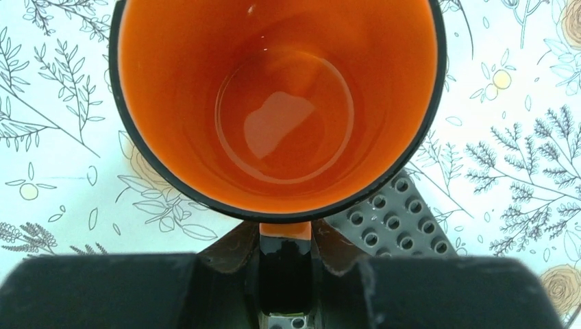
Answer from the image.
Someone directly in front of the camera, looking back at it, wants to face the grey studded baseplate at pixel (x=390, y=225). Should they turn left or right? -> left
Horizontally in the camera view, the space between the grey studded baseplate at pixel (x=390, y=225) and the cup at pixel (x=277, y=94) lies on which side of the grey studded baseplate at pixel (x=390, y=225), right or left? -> left
